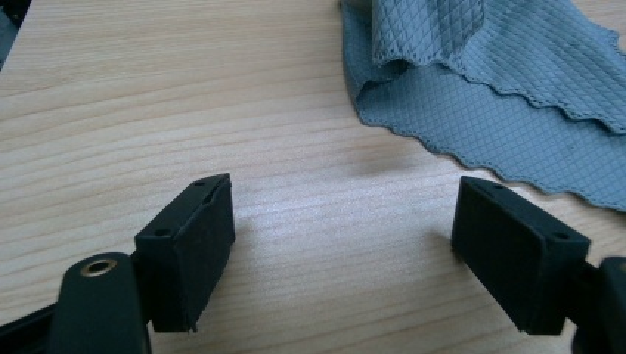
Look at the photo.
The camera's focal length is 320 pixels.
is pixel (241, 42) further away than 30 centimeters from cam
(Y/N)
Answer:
N
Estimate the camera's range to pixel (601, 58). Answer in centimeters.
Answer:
about 12.7 centimeters
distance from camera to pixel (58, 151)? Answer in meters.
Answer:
about 0.120 meters
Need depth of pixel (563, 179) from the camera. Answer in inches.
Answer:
about 4.5 inches
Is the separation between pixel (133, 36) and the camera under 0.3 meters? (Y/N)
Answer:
Y
